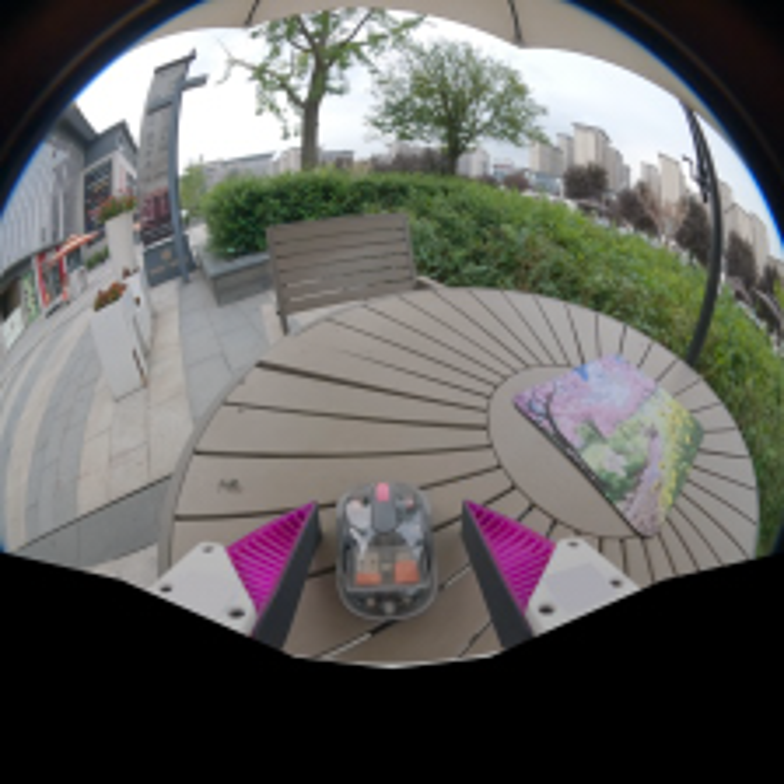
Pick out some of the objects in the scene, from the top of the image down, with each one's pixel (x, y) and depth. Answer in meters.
- green tree: [194, 180]; 3.026 m
- green tree: [582, 180]; 3.697 m
- brown slatted chair: [316, 264]; 0.904 m
- colorful floral mouse pad: [621, 432]; 0.267 m

